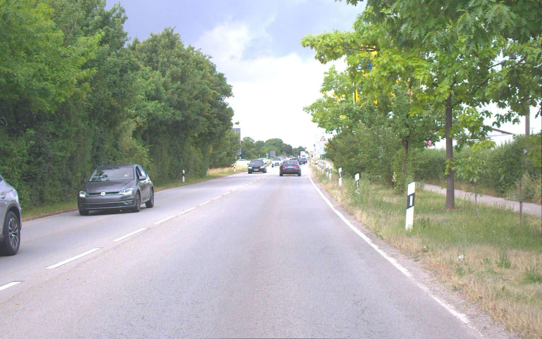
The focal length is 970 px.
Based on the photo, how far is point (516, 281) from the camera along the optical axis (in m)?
10.7

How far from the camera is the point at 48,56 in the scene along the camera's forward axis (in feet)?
94.6

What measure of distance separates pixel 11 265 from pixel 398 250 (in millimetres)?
5926

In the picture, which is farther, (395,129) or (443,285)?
(395,129)

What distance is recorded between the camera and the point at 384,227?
60.6ft

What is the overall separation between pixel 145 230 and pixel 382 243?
17.4 feet

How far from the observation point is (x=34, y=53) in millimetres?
28616

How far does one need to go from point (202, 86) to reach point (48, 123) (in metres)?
28.1

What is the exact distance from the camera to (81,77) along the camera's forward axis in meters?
29.5

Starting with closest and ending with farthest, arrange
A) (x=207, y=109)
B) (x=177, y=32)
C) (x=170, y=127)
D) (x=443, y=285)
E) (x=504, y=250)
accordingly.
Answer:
(x=443, y=285) → (x=504, y=250) → (x=170, y=127) → (x=177, y=32) → (x=207, y=109)

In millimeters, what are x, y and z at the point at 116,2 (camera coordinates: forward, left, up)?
(39986, 6320, 6690)

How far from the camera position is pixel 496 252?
13.9 meters

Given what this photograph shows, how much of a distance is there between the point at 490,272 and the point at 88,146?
28441 mm

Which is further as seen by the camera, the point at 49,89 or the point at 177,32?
the point at 177,32

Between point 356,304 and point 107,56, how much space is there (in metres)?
25.4

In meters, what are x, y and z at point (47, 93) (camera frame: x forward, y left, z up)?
(29.21, 6.69, 2.19)

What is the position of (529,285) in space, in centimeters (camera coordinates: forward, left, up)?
(1036, -279, -127)

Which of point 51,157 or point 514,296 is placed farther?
point 51,157

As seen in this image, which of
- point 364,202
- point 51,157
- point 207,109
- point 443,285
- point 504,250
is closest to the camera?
point 443,285

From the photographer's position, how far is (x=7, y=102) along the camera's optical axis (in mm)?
32987

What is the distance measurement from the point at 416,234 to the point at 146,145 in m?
34.3

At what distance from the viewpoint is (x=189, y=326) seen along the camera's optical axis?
27.8ft

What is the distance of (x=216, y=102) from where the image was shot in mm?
68759
